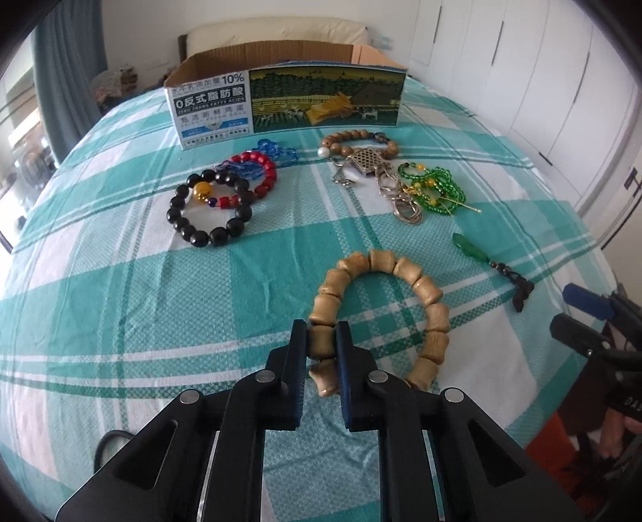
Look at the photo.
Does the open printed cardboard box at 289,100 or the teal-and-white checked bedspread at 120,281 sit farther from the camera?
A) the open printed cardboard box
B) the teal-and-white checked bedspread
A
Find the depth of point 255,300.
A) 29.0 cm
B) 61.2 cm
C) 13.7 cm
C
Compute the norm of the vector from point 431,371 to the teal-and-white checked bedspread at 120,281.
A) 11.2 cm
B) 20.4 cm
B
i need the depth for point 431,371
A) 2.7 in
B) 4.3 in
B
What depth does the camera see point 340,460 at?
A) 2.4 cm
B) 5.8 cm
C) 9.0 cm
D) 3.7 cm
C
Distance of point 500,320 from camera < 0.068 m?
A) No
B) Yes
A
